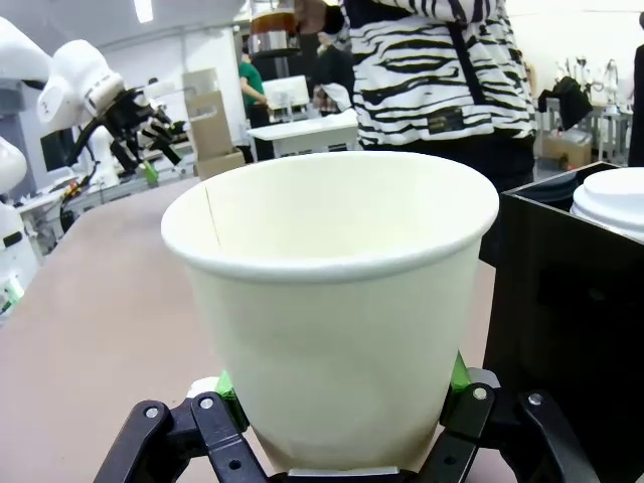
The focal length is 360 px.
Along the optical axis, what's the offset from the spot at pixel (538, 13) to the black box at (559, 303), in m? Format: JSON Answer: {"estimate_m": -3.714}
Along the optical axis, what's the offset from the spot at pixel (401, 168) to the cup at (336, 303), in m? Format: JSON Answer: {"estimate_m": -0.057}
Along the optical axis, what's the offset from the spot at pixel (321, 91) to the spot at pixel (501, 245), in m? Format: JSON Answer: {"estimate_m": -3.165}
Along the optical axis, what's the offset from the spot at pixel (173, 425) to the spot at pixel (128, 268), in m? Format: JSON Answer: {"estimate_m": 0.390}
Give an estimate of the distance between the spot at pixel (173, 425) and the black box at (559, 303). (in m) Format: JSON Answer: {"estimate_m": 0.147}
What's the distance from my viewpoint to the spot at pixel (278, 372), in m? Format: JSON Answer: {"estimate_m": 0.073}
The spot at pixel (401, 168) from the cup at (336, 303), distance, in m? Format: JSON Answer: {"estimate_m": 0.072}
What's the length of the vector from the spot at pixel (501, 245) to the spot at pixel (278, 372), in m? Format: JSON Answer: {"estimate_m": 0.122}
